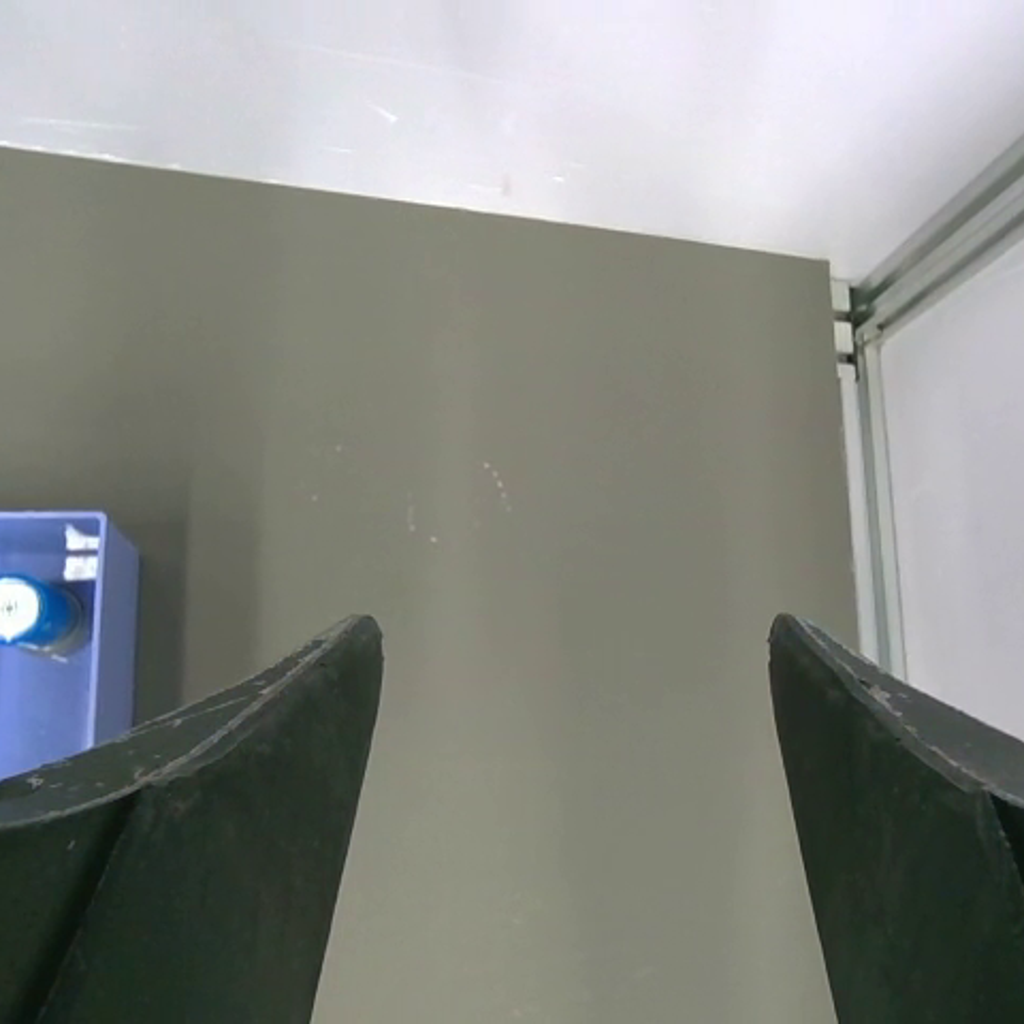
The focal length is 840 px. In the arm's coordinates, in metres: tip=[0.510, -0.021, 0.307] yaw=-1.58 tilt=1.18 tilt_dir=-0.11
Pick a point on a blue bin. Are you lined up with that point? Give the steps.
Blue bin: at (1, 709)
Spot straight below the gripper: (445, 721)
Gap right in the picture: about -0.195 m
Gap up in the picture: about 0.000 m
Picture right, in the arm's axes = (cos(yaw), sin(yaw)) = (cos(-1.58), sin(-1.58)) = (-0.009, -1.000)
Picture up, in the arm's axes = (-sin(yaw), cos(yaw)) = (1.000, -0.009)
Move = gap right * picture right + gap up * picture up = -0.195 * (-0.009, -1.000) + 0.000 * (1.000, -0.009) = (0.002, 0.195) m
Target = tip + move = (0.510, -0.021) + (0.002, 0.195) = (0.512, 0.174) m
Length of the move = sqrt(0.002^2 + 0.195^2) = 0.195 m
Lined up (within 0.02 m)? 0.195 >= 0.02, so no
